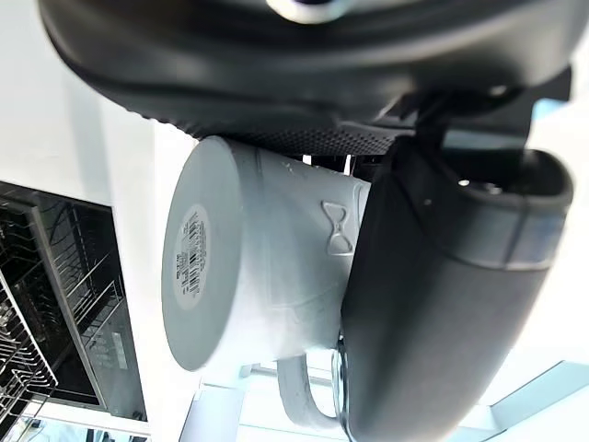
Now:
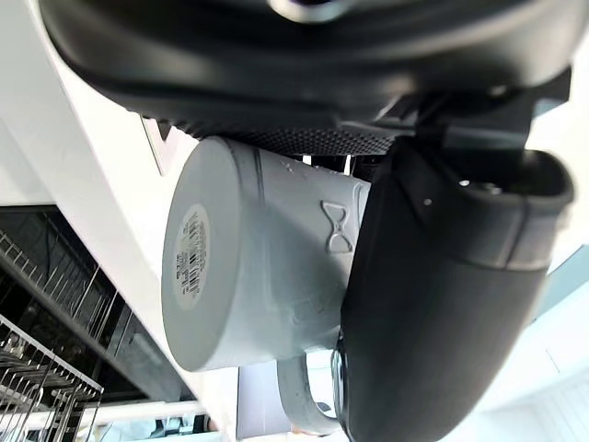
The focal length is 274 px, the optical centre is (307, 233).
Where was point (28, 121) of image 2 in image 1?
[134, 142]
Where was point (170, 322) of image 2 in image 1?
on the gripper
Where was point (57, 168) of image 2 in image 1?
[137, 174]
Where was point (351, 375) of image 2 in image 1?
on the gripper
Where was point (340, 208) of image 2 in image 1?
moved
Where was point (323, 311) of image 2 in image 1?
moved
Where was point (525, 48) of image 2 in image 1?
on the gripper
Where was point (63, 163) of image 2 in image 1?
[143, 172]
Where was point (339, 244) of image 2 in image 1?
moved
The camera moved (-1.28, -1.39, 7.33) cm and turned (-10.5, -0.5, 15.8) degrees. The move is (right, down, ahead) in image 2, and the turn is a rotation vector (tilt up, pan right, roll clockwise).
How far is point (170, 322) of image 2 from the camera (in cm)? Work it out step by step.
In image 1: it moves with the camera, so can't triangulate
Depth ≈ 8.8 cm
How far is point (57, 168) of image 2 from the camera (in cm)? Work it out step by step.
In image 1: (137, 174)
Lens distortion: small
With the camera's turn undone = (137, 174) rotated by (10.5, 0.5, -15.8) degrees = (116, 171)
Parallax in x = 116 − 57 = 59 px
Pixels from centre = 116 − 307 = -191 px
Depth = (focal length × move right − pixels from centre × move ahead) / parallax = (274 × (-1.28) − (-191) × 7.33) / 59 = (-350.72 − (-1400.03)) / 59 = 1049.31 / 59 = 17.8 cm
